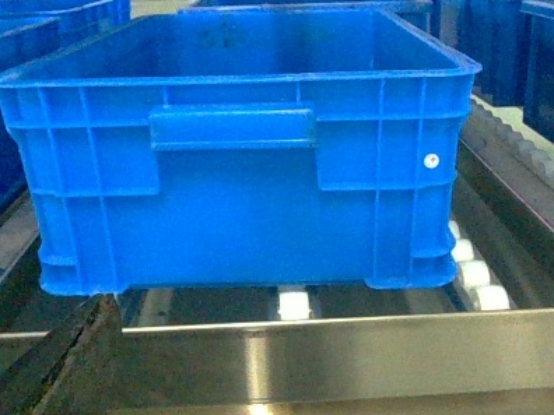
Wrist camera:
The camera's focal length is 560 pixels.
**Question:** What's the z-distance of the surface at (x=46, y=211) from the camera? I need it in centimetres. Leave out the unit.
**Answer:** 40.0

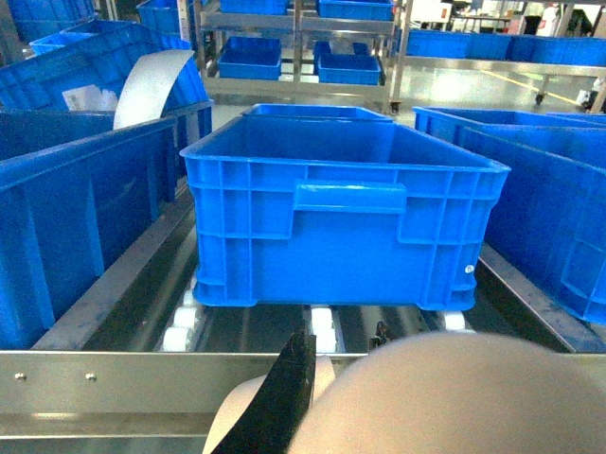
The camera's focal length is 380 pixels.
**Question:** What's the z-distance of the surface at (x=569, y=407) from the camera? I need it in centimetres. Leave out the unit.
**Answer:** 6.0

